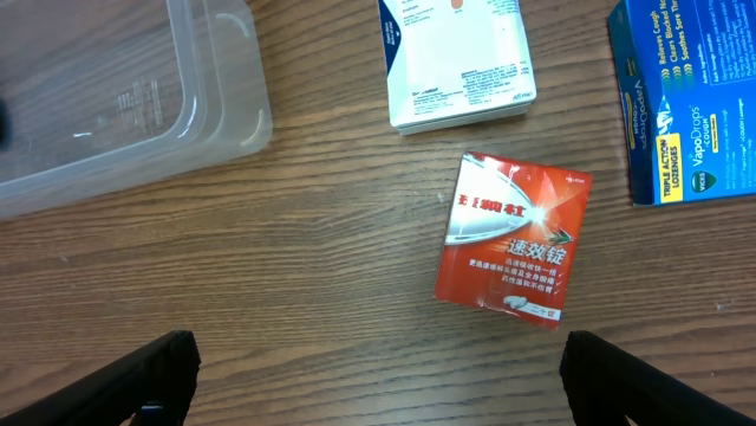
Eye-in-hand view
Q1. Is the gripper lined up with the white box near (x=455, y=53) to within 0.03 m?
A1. no

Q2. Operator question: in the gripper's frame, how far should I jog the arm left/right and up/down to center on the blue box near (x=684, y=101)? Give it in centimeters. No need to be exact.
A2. right 15 cm, up 4 cm

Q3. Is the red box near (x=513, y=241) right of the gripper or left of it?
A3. right

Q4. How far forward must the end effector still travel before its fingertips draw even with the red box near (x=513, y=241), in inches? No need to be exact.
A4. approx. 4 in

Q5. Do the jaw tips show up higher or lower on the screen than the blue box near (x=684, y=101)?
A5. lower

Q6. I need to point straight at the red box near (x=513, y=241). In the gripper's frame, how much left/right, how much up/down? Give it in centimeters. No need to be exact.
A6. right 8 cm, down 3 cm

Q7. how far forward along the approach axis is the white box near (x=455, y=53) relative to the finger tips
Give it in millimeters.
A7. approx. 155 mm

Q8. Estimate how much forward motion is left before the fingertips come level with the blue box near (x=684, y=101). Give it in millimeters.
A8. approx. 123 mm

